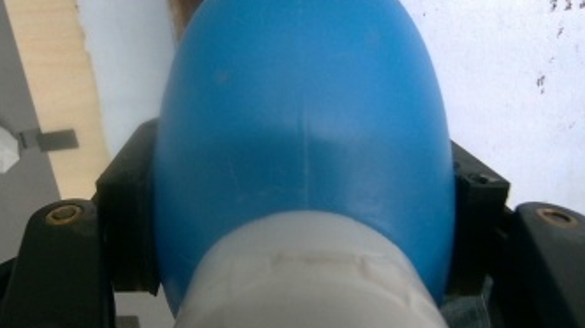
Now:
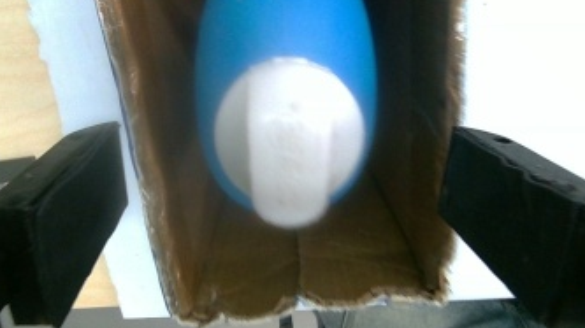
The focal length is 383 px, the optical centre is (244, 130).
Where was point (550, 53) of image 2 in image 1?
[474, 52]
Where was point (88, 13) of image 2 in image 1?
[125, 15]
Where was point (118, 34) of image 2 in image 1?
[179, 34]
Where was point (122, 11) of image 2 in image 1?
[180, 21]
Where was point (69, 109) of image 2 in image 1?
[105, 91]
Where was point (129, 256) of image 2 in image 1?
hidden
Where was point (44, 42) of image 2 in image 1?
[88, 38]
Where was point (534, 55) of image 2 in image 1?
[462, 53]
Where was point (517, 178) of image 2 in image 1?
on the gripper
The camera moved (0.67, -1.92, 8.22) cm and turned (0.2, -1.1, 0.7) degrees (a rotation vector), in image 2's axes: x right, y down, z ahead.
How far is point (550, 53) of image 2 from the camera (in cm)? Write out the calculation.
In image 1: (474, 52)
Lens distortion: small
Without the rotation = (474, 52) rotated by (-0.2, 1.1, -0.7) degrees = (483, 50)
Parallax in x = 483 - 550 = -67 px
Pixels from centre = 483 - 244 = 239 px
Depth = (focal length * move right - pixels from centre * move ahead) / parallax = (383 * 0.67 - 239 * 8.22) / (-67) = (256.61 - 1964.58) / (-67) = -1707.97 / (-67) = 25.5 cm
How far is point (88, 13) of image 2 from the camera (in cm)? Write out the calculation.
In image 1: (125, 15)
Lens distortion: small
Without the rotation = (125, 15) rotated by (-0.2, 1.1, -0.7) degrees = (132, 19)
Parallax in x = 132 - 88 = 44 px
Pixels from centre = 132 - 244 = -112 px
Depth = (focal length * move right - pixels from centre * move ahead) / parallax = (383 * 0.67 - (-112) * 8.22) / 44 = (256.61 - (-920.64)) / 44 = 1177.25 / 44 = 26.8 cm
